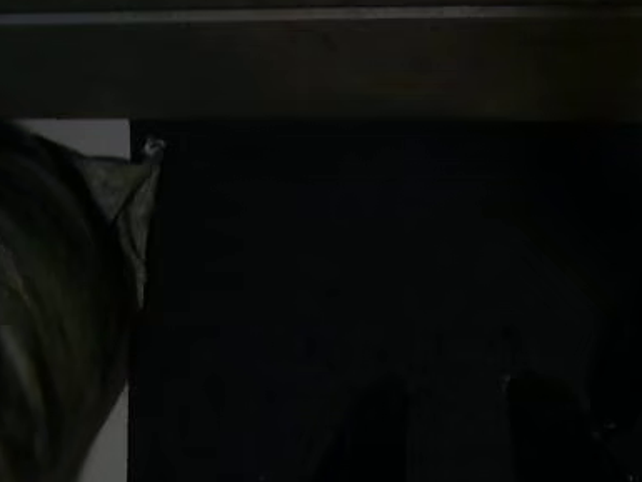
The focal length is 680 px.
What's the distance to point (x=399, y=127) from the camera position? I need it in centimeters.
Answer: Approx. 61.6 cm
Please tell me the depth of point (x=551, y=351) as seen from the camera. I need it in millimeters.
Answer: Approx. 588 mm
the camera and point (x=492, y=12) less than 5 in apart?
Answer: Nope
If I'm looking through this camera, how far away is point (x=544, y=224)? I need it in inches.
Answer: Approx. 23.3 in
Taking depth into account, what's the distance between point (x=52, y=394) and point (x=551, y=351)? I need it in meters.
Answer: Approx. 0.424 m
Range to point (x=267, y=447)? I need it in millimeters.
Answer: Approx. 638 mm
